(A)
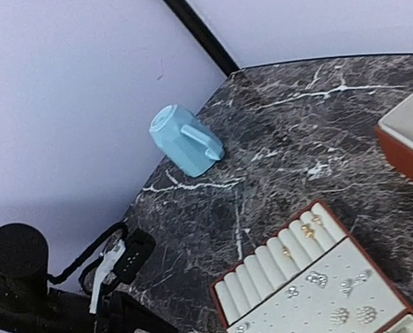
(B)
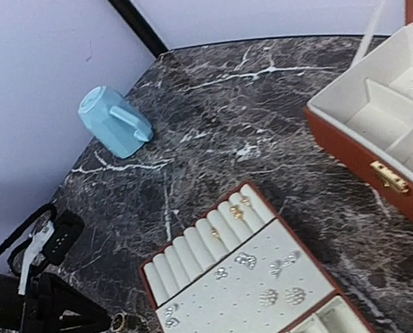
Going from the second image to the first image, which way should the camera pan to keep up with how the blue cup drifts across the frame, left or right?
right
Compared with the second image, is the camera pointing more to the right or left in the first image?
left
